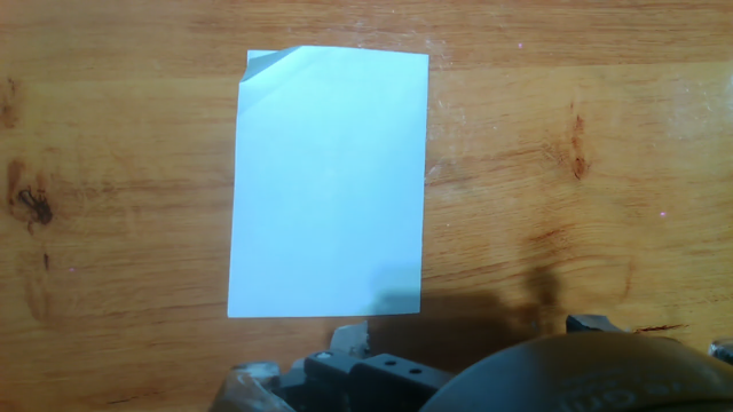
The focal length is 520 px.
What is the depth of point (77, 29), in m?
0.423
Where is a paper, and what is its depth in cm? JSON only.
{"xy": [332, 112], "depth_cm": 42.2}
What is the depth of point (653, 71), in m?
0.422
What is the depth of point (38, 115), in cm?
42.4
